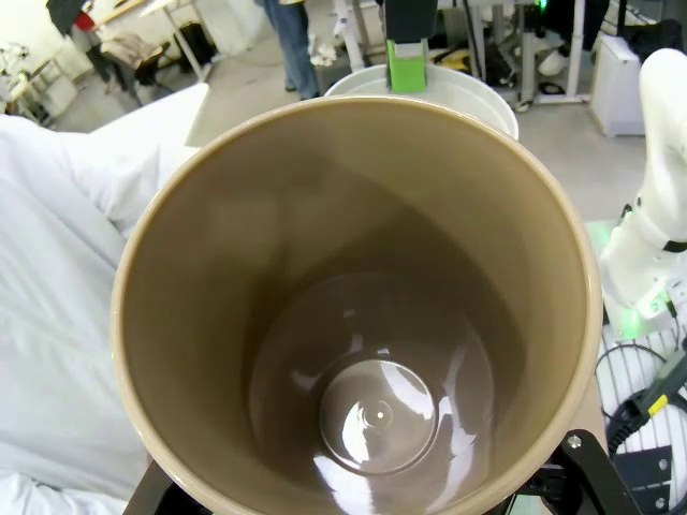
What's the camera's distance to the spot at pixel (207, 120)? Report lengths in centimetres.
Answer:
I'd estimate 260.3 centimetres.
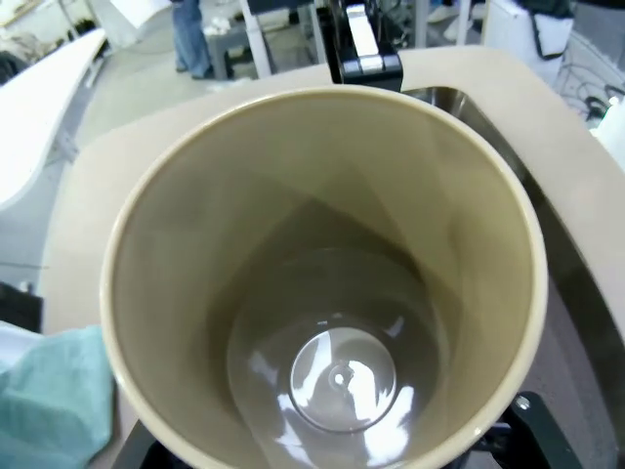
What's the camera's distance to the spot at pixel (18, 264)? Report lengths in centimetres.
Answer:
I'd estimate 131.7 centimetres.
